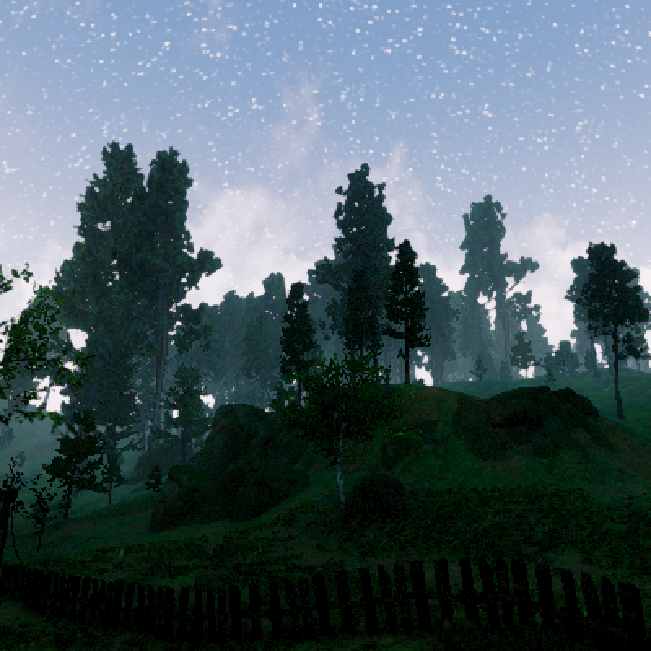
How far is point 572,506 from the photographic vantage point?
3001 cm

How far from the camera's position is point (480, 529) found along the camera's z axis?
28.1m

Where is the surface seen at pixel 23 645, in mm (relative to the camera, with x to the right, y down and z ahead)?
(-8348, 8905, 15209)

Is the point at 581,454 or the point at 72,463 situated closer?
the point at 581,454

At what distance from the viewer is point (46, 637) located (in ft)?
51.1

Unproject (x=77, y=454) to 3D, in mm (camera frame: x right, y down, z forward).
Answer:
(-26369, 13866, 57662)

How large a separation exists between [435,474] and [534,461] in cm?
765

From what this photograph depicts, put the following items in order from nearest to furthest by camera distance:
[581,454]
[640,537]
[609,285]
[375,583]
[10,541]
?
1. [375,583]
2. [640,537]
3. [581,454]
4. [10,541]
5. [609,285]

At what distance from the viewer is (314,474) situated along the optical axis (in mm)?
47271

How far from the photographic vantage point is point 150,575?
2274cm

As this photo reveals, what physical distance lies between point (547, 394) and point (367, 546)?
25.4 metres

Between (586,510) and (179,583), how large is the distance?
22065mm

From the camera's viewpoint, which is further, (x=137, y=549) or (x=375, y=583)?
(x=137, y=549)

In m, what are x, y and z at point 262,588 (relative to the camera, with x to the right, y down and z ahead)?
(-2.14, 9.23, 18.66)

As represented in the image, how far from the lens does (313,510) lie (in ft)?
116

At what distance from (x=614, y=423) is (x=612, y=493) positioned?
14.6 meters

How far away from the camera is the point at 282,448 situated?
54.0m

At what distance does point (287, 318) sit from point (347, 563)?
150 feet

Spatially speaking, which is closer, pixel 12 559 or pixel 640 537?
pixel 640 537

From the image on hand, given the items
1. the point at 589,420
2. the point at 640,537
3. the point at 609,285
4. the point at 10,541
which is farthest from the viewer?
the point at 609,285

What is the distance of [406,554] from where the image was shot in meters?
25.3

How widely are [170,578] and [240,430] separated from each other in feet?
134

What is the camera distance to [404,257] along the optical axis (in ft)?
189
